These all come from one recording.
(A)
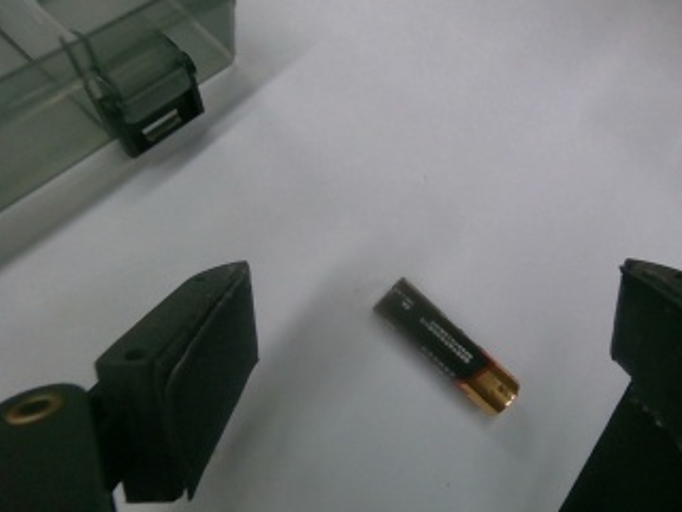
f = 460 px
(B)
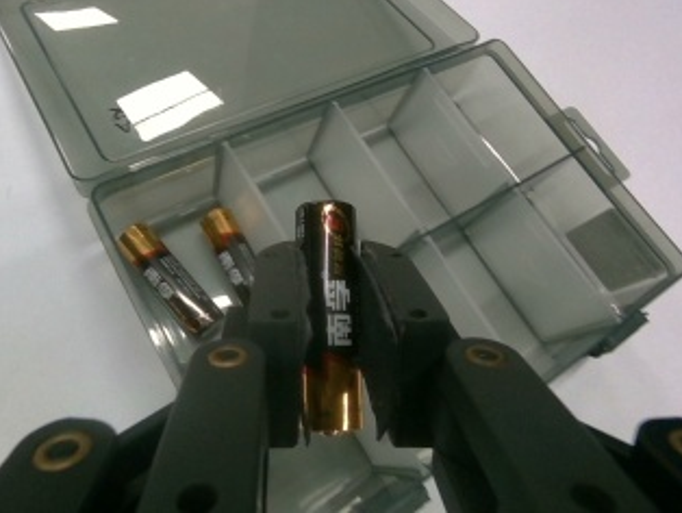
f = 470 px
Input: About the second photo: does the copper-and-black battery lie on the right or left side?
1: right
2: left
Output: 2: left
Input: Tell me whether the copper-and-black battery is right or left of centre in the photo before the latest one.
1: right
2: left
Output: 1: right
